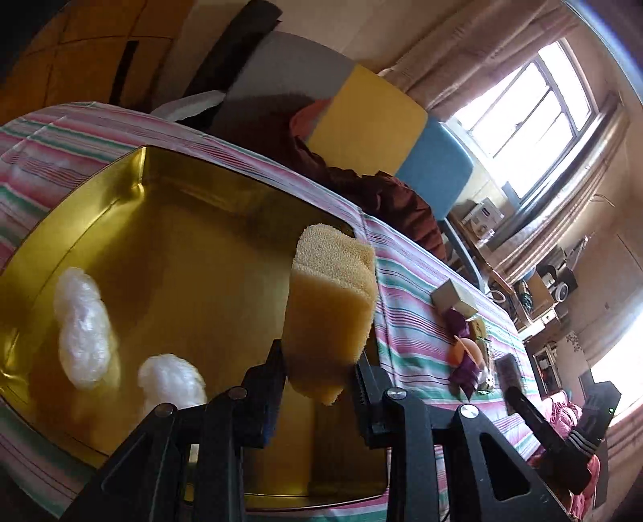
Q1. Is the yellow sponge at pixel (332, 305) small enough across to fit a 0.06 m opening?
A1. Yes.

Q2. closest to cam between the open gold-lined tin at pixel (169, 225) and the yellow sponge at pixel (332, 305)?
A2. The yellow sponge.

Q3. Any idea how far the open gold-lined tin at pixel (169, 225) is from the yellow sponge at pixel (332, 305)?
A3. ~0.216 m.

